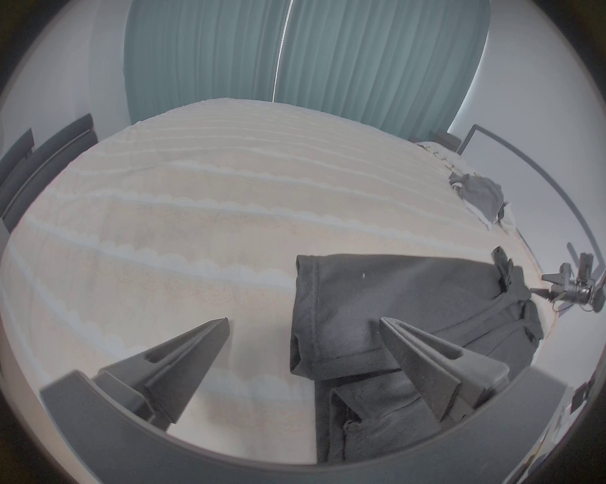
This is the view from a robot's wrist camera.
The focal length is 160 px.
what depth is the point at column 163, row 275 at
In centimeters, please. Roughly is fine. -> 10
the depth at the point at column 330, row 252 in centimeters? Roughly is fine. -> 15
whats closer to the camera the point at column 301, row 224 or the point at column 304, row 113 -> point at column 301, row 224
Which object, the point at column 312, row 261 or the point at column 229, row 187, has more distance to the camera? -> point at column 229, row 187
